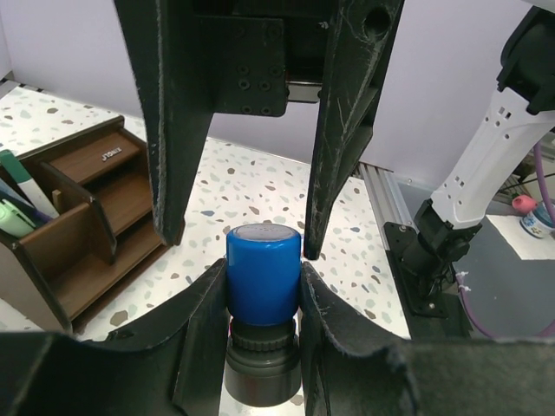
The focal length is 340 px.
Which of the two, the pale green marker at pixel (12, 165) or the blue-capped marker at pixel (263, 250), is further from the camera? the pale green marker
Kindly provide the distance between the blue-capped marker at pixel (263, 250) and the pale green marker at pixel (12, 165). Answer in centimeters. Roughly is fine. 31 centimeters
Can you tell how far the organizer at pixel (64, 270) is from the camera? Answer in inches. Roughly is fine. 14 inches
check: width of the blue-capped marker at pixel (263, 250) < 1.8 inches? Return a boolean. true
